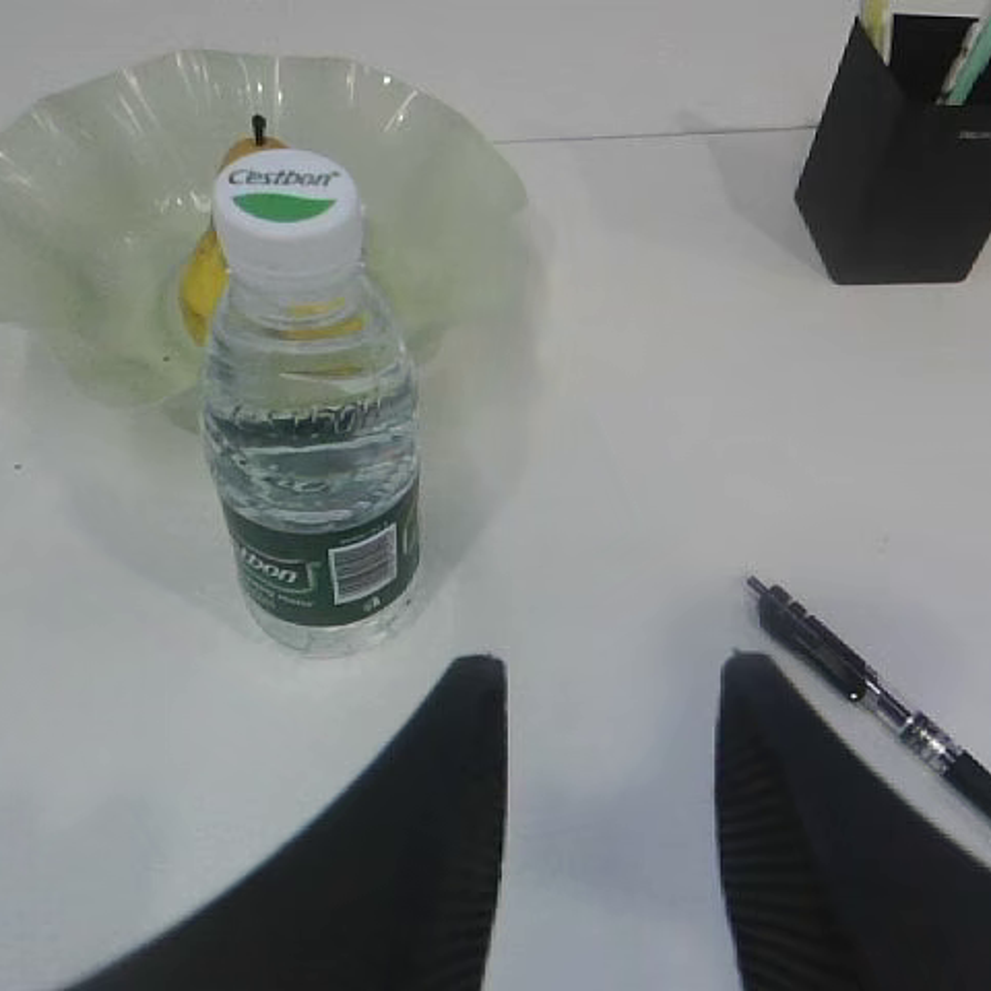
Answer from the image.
To line the gripper up with the bottle at (310,382), it needs to move 0.07m to the left.
Before approaching the pen holder at (911,176), the arm must first move 0.14m to the right and 0.03m up.
In this image, the black pen at (783,618) sits on the gripper's right.
Depth-wise, along the approach, the black pen at (783,618) lies in front of the fingers by 0.23m.
